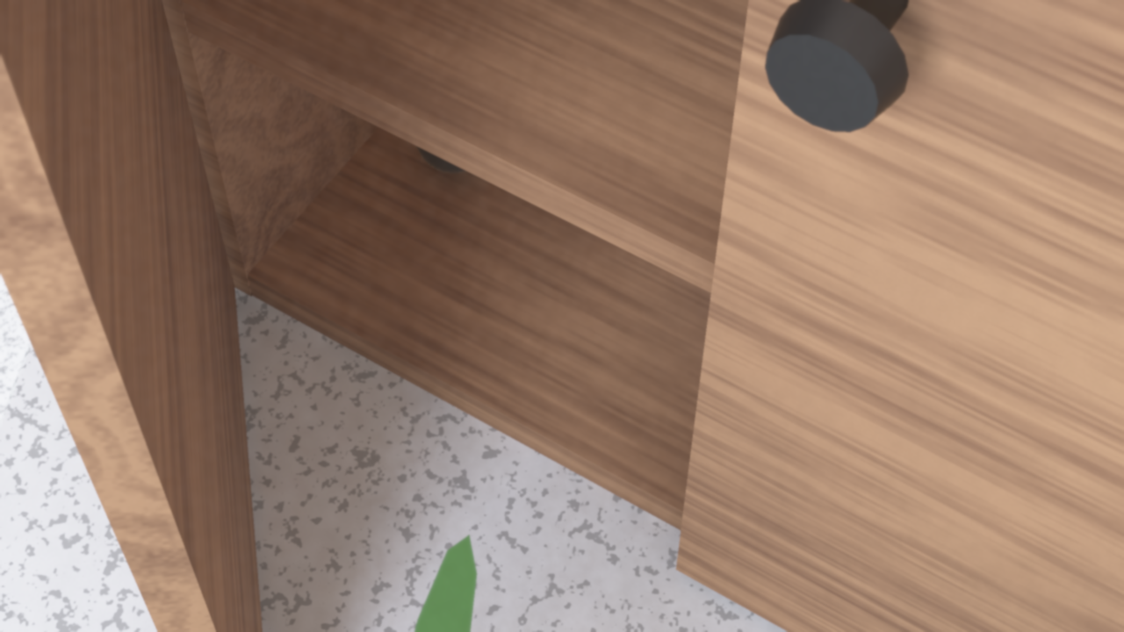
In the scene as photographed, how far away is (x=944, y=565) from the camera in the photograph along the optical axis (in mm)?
500

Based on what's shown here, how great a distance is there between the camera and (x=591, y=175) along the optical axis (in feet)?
1.638

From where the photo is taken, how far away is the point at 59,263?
32.4 centimetres

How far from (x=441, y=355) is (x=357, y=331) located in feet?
0.104

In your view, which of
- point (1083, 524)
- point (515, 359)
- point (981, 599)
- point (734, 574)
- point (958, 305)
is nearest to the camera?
point (958, 305)

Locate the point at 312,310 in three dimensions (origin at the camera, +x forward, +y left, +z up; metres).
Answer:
(0.645, 0.090, 0.002)

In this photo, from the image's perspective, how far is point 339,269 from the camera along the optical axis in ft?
2.147

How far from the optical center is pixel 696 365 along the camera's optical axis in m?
0.632

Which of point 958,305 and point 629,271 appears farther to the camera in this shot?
point 629,271

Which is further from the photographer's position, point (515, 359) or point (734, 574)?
point (515, 359)

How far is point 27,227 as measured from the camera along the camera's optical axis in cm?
31.4

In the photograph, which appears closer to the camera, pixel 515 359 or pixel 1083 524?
pixel 1083 524

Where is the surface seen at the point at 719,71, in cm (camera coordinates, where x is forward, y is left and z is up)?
(52.1, -4.6, 7.1)

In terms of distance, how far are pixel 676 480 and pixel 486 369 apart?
7.9 centimetres

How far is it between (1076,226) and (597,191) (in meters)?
0.158

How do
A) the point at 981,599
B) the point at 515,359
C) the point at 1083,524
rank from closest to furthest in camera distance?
the point at 1083,524, the point at 981,599, the point at 515,359

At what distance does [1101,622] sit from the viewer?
1.565ft

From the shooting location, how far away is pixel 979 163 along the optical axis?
1.226ft

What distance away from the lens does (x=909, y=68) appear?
36.5 centimetres

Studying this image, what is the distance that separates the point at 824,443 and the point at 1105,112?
165mm

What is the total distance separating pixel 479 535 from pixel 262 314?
123 millimetres

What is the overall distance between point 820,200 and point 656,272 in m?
0.244

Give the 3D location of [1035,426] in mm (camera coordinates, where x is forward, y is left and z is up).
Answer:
(430, -114, -26)
